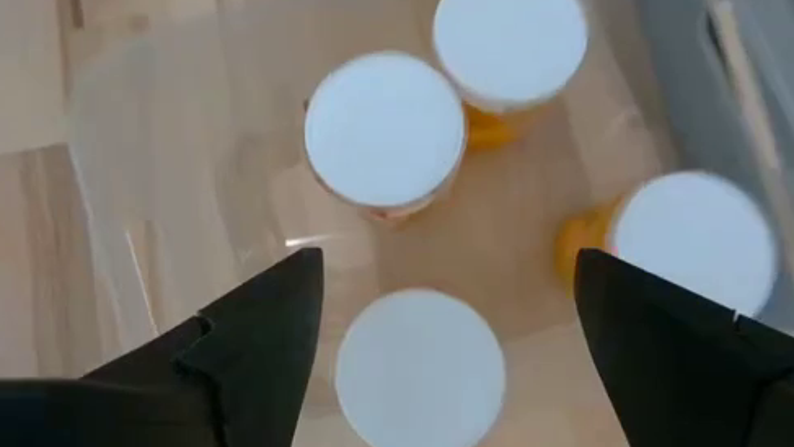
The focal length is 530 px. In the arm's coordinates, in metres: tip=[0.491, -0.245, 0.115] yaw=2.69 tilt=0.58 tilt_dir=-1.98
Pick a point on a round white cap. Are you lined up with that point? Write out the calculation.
Round white cap: at (693, 234)
Going straight down, the gripper lands at: (441, 282)
Error right in the image ≈ 0.065 m
Error up in the image ≈ 0.010 m
Image right, in the arm's axes = (cos(yaw), sin(yaw)) = (cos(2.69), sin(2.69)) = (-0.900, 0.436)
Image up, in the arm's axes = (-sin(yaw), cos(yaw)) = (-0.436, -0.900)
Move = error right × image right + error up × image up = 0.065 × (-0.900, 0.436) + 0.010 × (-0.436, -0.900) = (-0.063, 0.019) m
Goal = tip + move = (0.491, -0.245) + (-0.063, 0.019) = (0.428, -0.226) m
Distance to move = √((-0.063)² + 0.019²) = 0.066 m
Lined up (within 0.02 m)? 0.066 ≥ 0.02, so no
